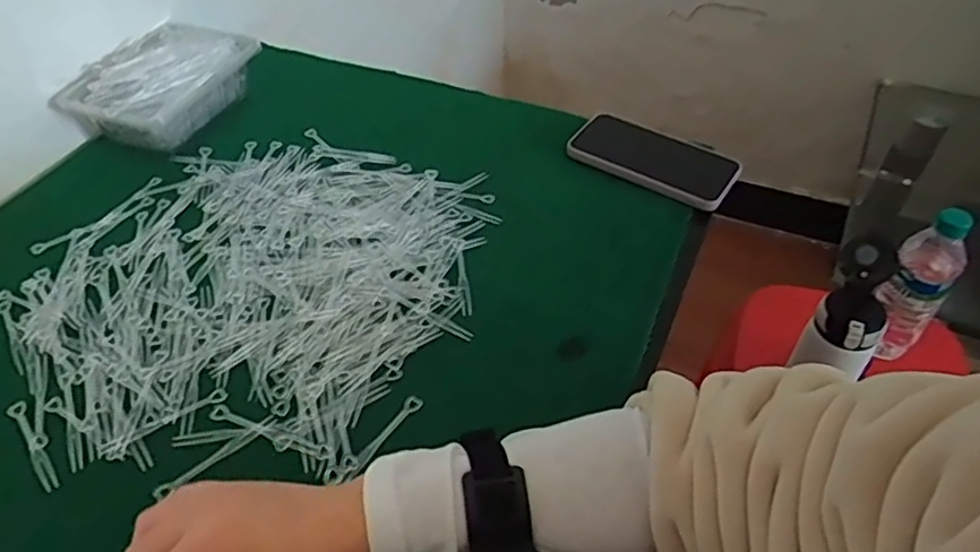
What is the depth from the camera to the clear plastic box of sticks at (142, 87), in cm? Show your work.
Opposite edges: (50, 103), (260, 43)
Physical size parallel to the image plane ≈ 23.1 cm
Apparent size = √((260 − 50)² + (103 − 43)²) = 218 px
Focal length ≈ 690 px
Distance from the camera = focal length × physical size ÷ apparent size = 690 × 23.1 ÷ 218 = 73.1 cm
